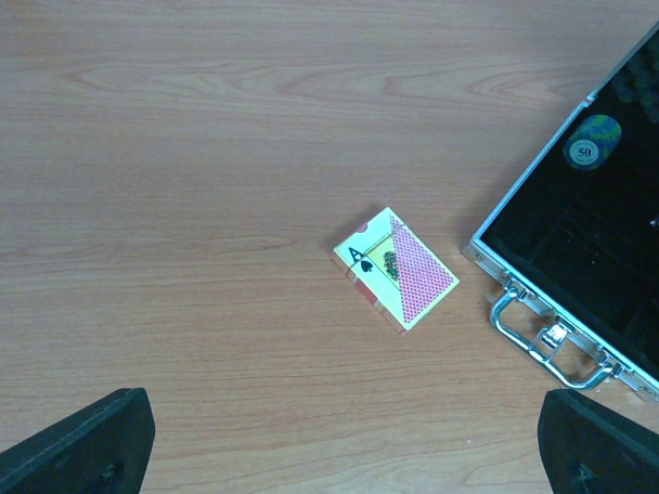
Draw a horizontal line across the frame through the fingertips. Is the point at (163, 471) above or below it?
Below.
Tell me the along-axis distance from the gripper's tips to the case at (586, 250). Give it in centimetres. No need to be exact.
Approximately 27 centimetres.
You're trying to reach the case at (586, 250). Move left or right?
Right.
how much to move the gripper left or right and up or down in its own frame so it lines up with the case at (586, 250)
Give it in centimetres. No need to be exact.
Right: 21 centimetres, down: 8 centimetres.
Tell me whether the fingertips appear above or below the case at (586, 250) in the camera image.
Below.
